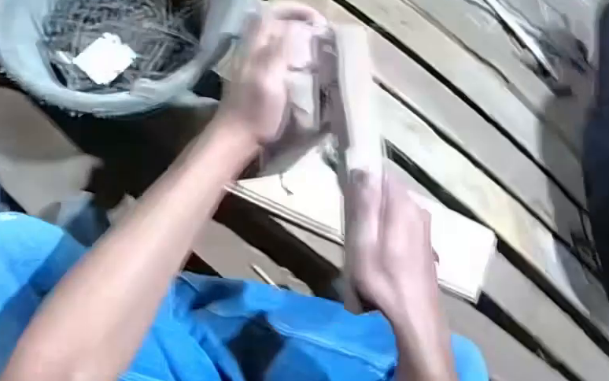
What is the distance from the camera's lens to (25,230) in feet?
1.337

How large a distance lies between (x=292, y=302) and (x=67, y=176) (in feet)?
1.110

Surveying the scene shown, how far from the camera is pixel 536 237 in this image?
0.750 m

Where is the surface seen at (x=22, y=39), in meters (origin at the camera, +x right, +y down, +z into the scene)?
(-0.316, -0.169, 0.461)

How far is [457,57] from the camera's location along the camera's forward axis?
0.785 meters

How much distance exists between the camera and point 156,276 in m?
0.320

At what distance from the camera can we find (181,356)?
1.655 ft

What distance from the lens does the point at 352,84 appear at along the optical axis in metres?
0.379

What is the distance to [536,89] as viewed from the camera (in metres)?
0.826

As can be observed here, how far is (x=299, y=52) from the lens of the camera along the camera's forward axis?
1.303ft

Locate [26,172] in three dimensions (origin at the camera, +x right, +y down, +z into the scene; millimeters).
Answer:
(-370, -18, 572)

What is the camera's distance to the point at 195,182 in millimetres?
349

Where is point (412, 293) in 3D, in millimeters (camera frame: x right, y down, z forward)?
(79, 75, 341)
